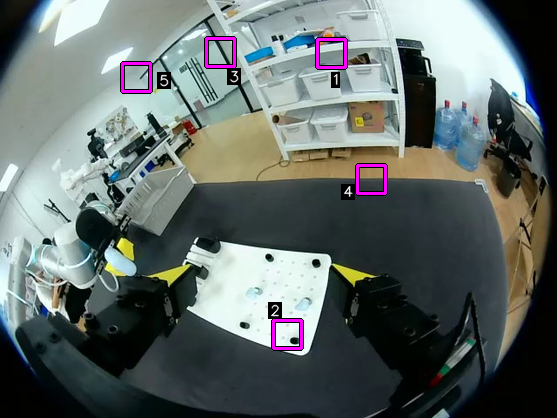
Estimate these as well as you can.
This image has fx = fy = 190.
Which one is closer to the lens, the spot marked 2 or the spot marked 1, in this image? the spot marked 2
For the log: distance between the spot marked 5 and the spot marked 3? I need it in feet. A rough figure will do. 9 ft
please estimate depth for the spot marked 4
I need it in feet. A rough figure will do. 1 ft
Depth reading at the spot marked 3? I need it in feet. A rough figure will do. 8 ft
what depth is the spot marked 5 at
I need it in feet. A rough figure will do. 10 ft
